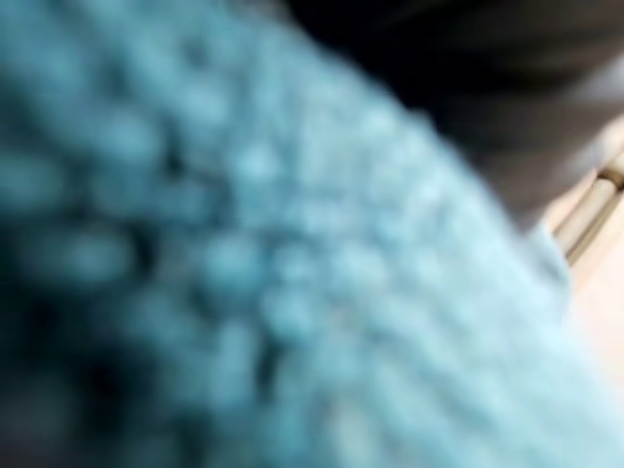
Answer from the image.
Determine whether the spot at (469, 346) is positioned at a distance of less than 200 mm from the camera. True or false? True.
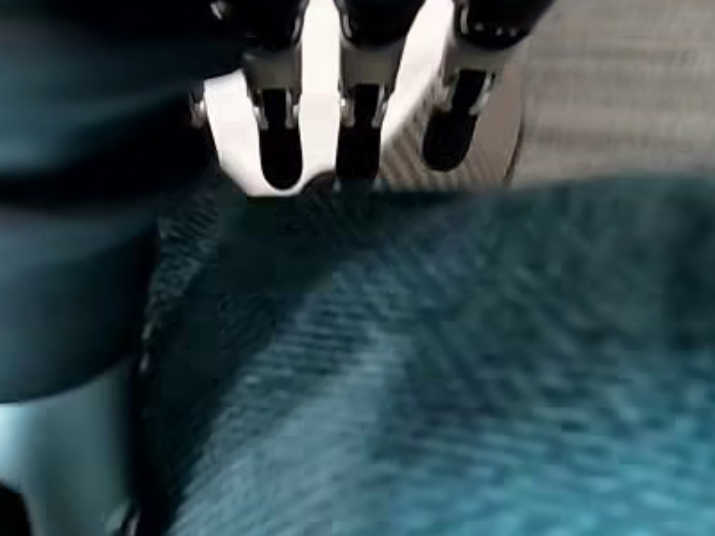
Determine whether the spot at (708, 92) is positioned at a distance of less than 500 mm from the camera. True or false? False.
